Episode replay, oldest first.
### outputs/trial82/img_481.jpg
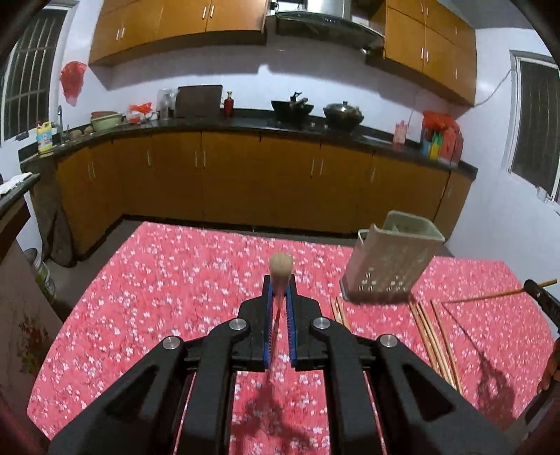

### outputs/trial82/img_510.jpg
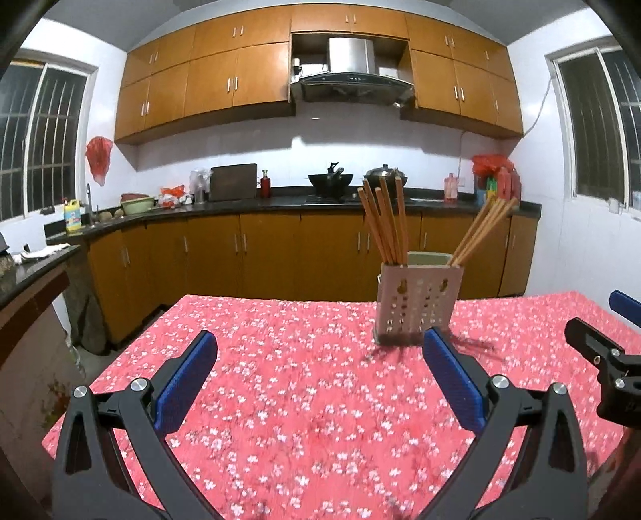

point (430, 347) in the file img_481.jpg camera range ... 25 centimetres
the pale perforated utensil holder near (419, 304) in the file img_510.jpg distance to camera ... 36 centimetres
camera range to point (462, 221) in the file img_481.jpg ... 155 centimetres
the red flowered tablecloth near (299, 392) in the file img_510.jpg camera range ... 29 centimetres
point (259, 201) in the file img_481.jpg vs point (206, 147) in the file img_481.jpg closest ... Point (206, 147) in the file img_481.jpg
